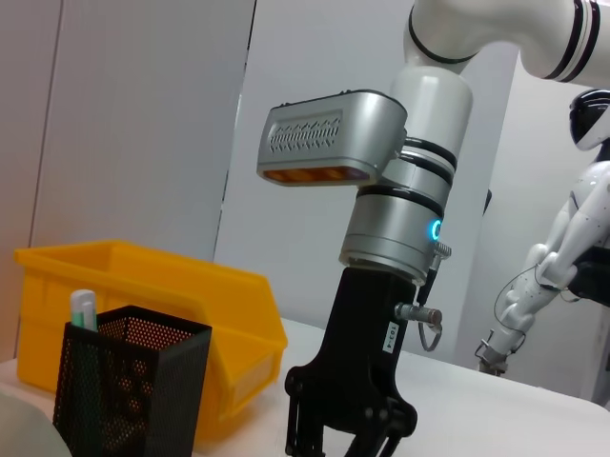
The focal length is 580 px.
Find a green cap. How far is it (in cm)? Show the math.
Position in the image: (82, 308)
Edges: (71, 310), (95, 310)
Size in pixels = 95 - 71 = 24 px
Physical size: about 1.5 cm
Distance from the camera = focal length * physical size / size in pixels = 580 * 1.5 / 24 = 36.2 cm
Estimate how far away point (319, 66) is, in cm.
88.3
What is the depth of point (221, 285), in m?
0.580
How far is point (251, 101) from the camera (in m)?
0.911
